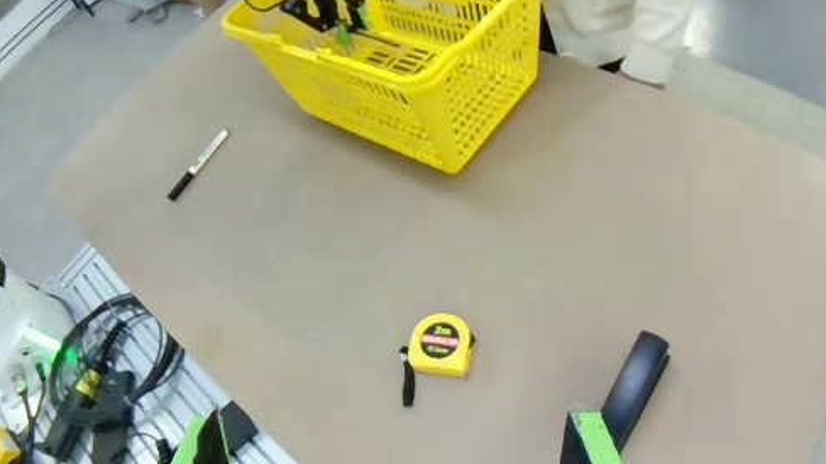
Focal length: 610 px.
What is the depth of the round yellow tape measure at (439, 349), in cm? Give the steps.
Physical span ≈ 7.2 cm
Edges: (405, 368), (470, 332)
Span in pixels = √((470 - 405)² + (368 - 332)²) = 74 px
Distance from the camera = focal length × physical span / span in pixels = 610 × 7.2 / 74 = 59.4 cm
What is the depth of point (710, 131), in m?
0.643
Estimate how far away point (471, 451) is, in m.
0.536
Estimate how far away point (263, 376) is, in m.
0.650
